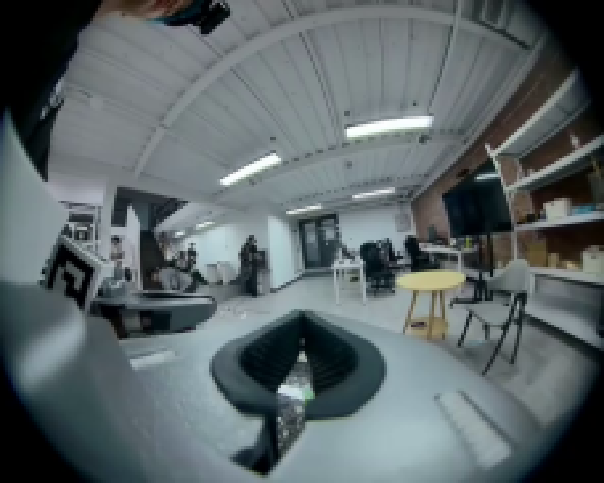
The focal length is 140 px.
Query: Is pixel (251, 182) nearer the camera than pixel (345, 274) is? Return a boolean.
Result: true
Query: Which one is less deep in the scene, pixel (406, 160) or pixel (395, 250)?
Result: It's pixel (406, 160).
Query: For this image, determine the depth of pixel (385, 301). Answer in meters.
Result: Approximately 2.31m.
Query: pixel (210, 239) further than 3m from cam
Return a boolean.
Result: true
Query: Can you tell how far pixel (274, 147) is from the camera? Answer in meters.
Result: I'd say 2.17m.
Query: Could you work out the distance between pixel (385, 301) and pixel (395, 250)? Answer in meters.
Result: Close to 3.05m.
